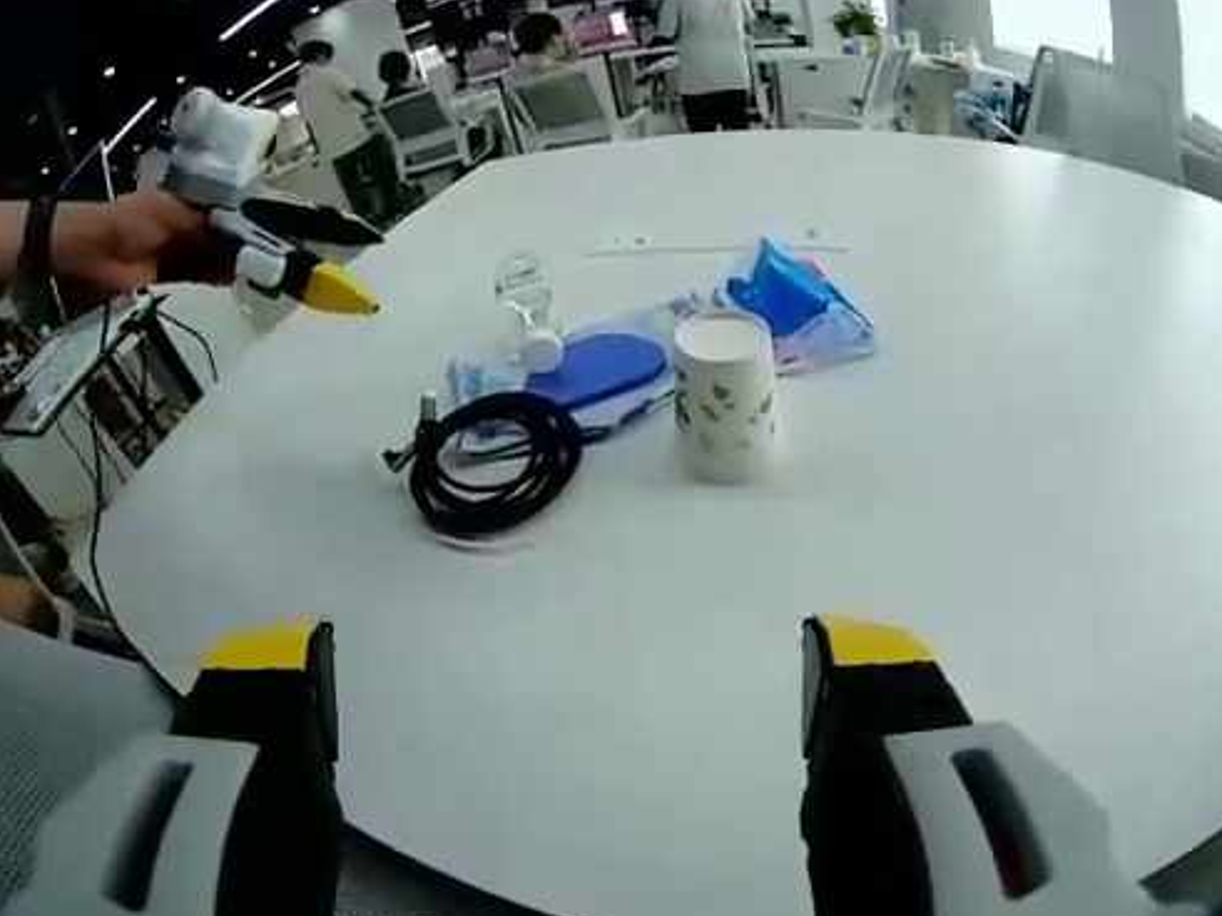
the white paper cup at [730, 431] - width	6 centimeters
